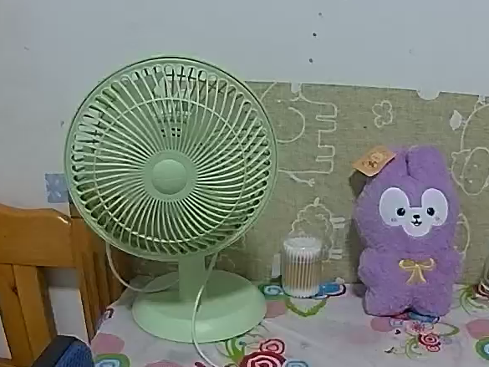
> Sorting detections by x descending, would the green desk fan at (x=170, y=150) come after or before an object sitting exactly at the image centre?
after
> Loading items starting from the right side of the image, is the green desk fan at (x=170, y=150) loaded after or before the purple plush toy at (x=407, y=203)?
after
